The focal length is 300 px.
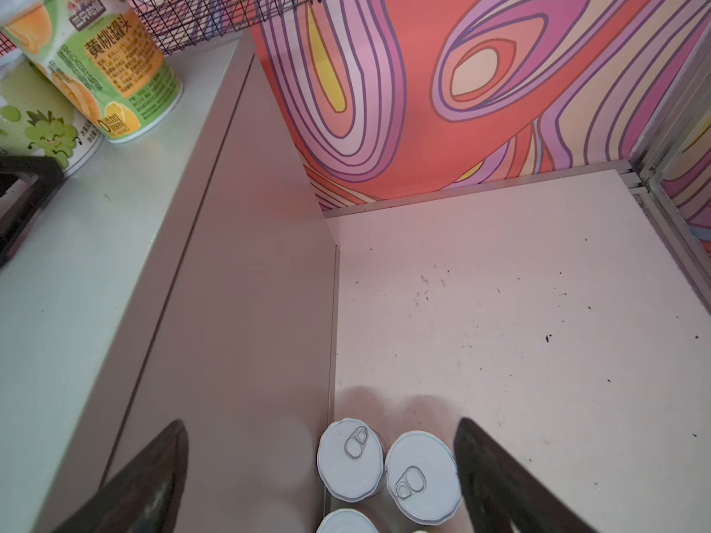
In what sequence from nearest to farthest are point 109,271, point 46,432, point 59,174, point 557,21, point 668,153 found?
point 46,432
point 109,271
point 59,174
point 557,21
point 668,153

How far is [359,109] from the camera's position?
0.481 m

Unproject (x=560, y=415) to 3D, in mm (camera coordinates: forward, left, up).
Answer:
(377, -229, -160)

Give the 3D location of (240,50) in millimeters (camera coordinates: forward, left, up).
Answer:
(246, 100, 175)

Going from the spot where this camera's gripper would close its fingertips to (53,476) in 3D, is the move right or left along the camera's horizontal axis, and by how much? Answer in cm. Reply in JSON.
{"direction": "left", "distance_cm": 8.9}

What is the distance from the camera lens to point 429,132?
0.514 meters

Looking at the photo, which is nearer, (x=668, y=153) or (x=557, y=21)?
(x=557, y=21)

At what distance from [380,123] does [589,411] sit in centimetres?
45.2

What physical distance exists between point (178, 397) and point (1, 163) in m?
0.187

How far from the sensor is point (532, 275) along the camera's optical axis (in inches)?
18.41

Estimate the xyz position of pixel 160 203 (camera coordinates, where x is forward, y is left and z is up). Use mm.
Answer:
(154, 110, 33)

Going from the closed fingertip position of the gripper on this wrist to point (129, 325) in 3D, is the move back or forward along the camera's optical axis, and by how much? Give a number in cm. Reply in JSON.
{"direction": "forward", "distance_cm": 2.8}

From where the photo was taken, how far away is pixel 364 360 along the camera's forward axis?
1.472 ft

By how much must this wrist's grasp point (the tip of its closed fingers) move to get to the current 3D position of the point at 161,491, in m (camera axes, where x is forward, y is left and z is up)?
(-0.022, 0.036, -0.005)

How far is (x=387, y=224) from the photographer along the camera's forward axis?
1.868 ft

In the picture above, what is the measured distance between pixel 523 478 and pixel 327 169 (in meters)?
0.549

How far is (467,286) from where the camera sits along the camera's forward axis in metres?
0.477

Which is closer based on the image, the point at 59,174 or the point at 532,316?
the point at 59,174

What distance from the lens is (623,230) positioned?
0.477 metres

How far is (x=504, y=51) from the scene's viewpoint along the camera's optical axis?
426 millimetres

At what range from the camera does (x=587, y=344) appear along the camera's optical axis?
410mm

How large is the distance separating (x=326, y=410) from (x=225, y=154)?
0.323 metres

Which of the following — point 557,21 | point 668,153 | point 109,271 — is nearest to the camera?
point 109,271

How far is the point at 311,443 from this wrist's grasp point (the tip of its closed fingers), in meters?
0.281

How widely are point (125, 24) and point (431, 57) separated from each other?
0.376 metres

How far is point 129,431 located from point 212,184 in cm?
14.0

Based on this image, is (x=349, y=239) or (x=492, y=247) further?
(x=349, y=239)
